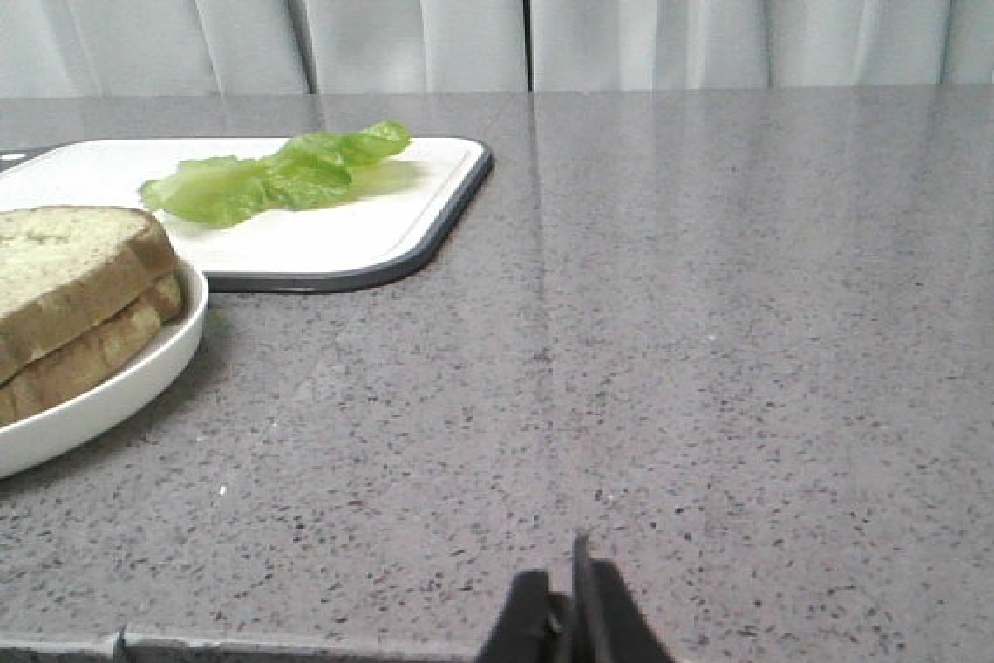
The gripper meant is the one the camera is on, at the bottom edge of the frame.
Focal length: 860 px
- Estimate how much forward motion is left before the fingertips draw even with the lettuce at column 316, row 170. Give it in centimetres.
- ~38.1 centimetres
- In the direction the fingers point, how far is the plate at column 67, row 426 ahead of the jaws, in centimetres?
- ~14.8 centimetres
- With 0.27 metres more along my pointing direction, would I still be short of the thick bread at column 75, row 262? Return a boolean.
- false
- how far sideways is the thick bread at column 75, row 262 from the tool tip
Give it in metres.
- left by 0.174 metres
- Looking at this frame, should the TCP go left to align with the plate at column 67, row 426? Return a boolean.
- true
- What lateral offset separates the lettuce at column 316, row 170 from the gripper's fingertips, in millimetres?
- left by 134 millimetres
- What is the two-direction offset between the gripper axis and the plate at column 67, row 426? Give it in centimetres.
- left by 15.4 centimetres / down by 3.1 centimetres
